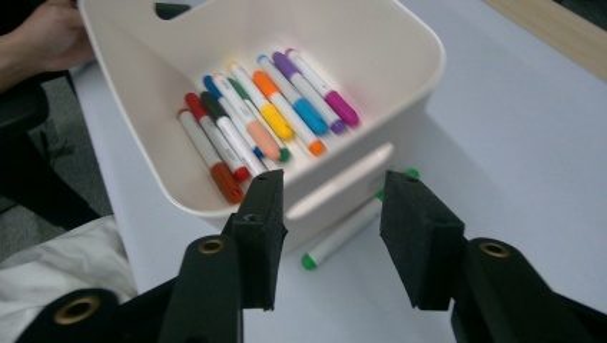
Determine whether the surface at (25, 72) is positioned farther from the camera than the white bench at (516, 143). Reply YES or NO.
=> YES
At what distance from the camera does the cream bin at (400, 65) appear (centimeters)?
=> About 22.9 centimeters from the camera.
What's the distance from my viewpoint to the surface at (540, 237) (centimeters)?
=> The camera is 26.3 centimeters from the surface at (540, 237).
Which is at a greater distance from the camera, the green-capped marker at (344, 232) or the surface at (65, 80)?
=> Probably the surface at (65, 80).
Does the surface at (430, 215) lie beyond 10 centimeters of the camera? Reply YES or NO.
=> NO
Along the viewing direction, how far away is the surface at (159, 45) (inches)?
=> Approximately 12.8 inches.
